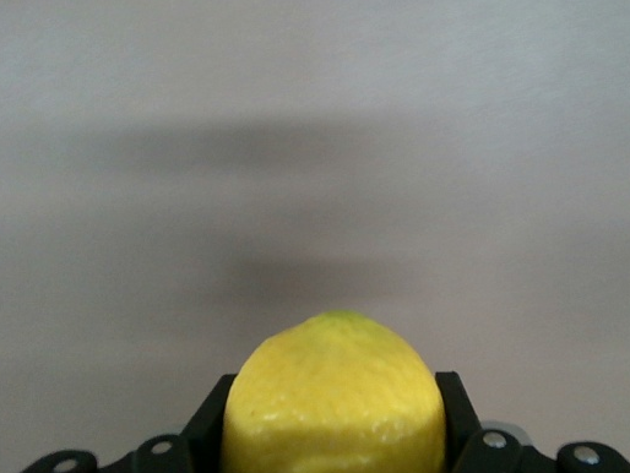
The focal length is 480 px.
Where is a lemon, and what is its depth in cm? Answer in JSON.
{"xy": [335, 416], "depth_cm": 11.1}
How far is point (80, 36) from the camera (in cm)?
26.9
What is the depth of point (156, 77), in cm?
27.4
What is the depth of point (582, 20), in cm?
26.5
